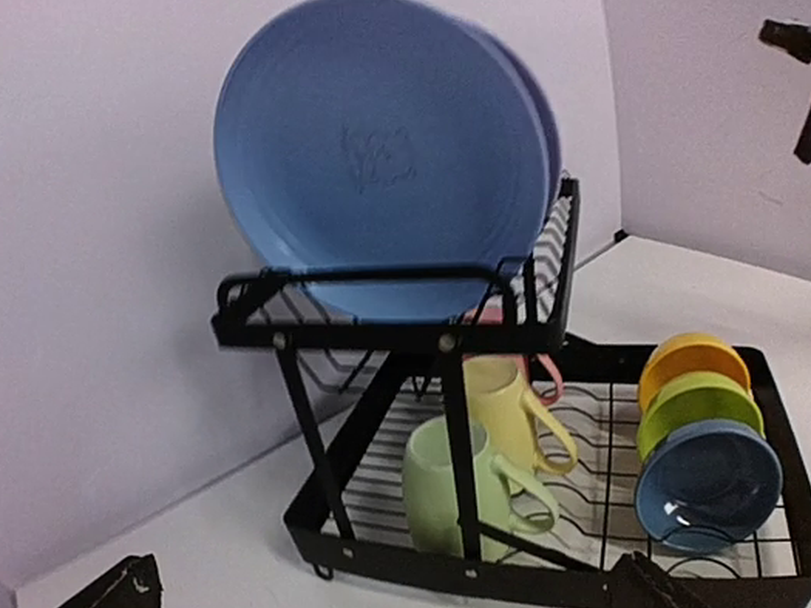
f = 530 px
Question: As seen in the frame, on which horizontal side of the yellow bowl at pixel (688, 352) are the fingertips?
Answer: left

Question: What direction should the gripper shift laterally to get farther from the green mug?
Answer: left

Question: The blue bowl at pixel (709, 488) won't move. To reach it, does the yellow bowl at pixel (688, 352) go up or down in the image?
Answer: down

